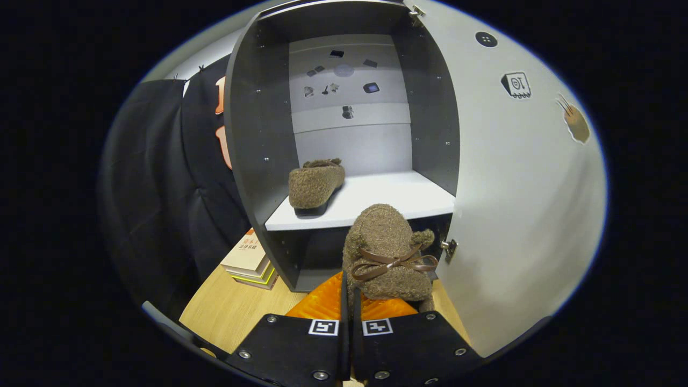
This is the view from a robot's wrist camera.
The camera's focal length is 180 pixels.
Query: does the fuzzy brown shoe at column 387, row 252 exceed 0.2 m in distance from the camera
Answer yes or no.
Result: no
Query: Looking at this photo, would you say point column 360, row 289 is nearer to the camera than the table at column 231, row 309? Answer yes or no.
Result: yes
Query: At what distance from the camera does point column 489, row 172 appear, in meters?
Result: 0.162 m
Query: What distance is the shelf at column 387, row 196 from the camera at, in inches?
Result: 12.6 in
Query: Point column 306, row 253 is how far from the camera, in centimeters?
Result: 43.4 cm
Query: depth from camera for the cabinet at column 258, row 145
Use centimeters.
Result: 26.2 cm
